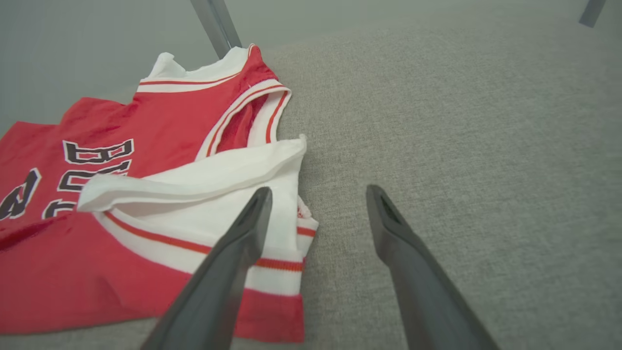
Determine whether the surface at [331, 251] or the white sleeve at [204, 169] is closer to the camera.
The surface at [331, 251].
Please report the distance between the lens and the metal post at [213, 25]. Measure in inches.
The camera is 23.4 inches from the metal post at [213, 25].
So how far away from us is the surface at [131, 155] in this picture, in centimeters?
It's roughly 20.2 centimeters from the lens.
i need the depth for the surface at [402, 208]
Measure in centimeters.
Around 12.7 centimeters.
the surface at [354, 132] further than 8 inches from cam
no
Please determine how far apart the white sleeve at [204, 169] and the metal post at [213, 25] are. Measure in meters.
About 0.609 meters, straight-line.
